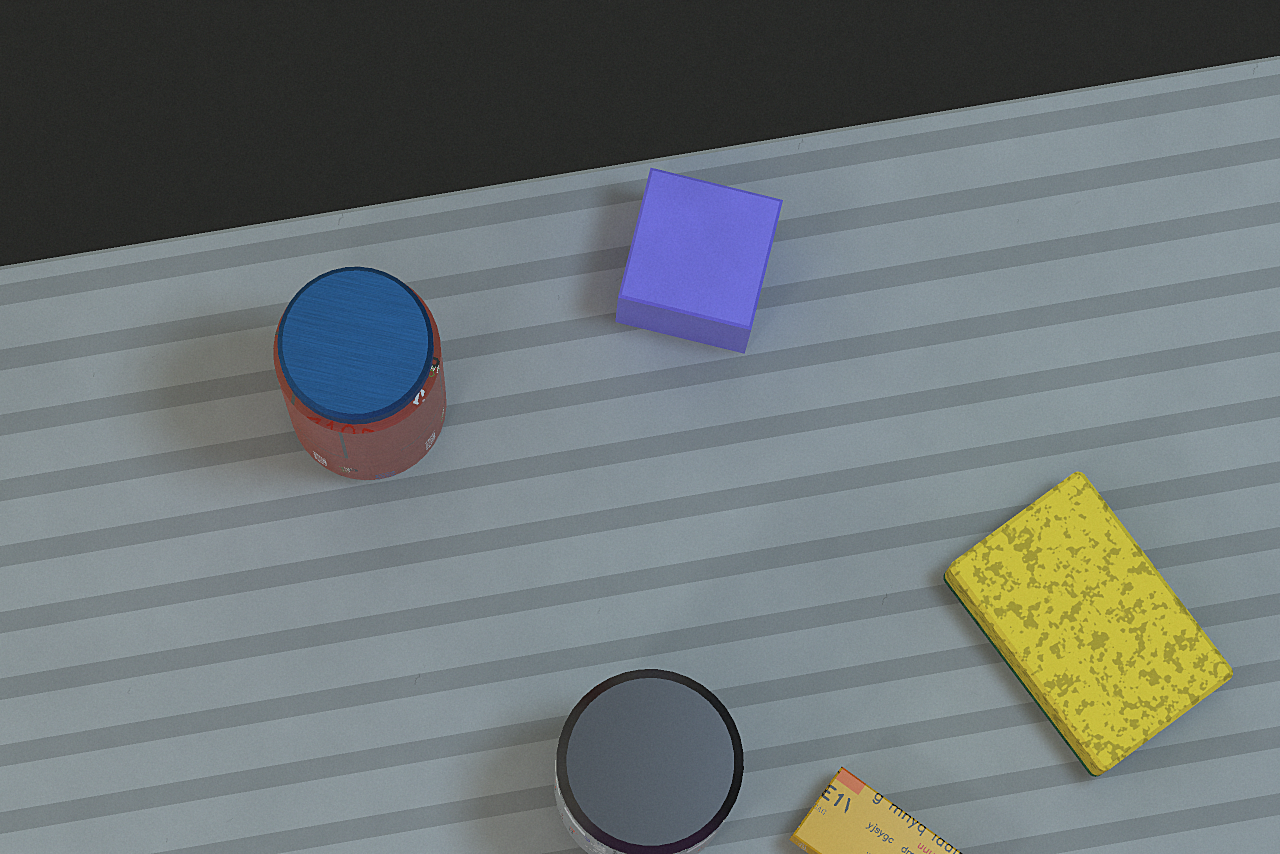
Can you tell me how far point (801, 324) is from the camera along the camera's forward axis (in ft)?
6.066

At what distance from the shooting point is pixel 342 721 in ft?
5.959

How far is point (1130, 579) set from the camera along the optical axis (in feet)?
5.907

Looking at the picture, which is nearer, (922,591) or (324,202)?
(922,591)

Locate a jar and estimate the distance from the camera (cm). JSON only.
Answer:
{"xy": [361, 372], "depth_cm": 169.2}

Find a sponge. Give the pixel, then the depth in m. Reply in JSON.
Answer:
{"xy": [1087, 624], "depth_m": 1.797}

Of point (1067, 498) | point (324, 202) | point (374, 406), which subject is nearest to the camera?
point (374, 406)

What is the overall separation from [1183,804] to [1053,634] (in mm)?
95

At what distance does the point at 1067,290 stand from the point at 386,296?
0.322 metres

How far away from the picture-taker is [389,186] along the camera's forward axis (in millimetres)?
2685

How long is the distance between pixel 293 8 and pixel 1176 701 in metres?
1.076

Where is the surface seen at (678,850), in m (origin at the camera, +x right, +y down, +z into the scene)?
(0.015, 0.166, 1.705)

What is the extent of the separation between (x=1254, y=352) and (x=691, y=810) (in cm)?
33.7

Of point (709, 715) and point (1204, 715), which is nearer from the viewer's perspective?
point (709, 715)

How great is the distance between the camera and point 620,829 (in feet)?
5.584

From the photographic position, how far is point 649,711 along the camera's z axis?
171.0cm

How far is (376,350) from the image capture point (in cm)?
169.4

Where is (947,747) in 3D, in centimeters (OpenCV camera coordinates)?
(12.9, 13.4, 182.1)

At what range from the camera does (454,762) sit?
1815 mm
